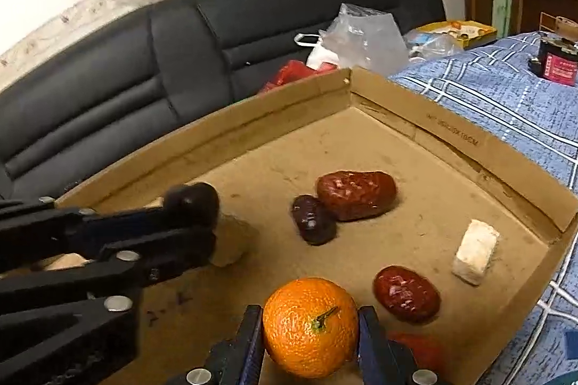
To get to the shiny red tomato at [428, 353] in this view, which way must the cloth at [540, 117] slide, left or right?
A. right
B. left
B. left
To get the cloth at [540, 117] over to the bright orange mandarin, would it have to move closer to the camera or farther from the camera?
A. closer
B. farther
A. closer
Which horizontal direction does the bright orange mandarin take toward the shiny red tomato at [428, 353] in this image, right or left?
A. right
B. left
A. right
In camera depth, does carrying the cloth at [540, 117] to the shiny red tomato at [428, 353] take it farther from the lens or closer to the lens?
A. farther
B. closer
B. closer
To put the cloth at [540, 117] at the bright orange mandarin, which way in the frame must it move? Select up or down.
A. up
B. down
B. down
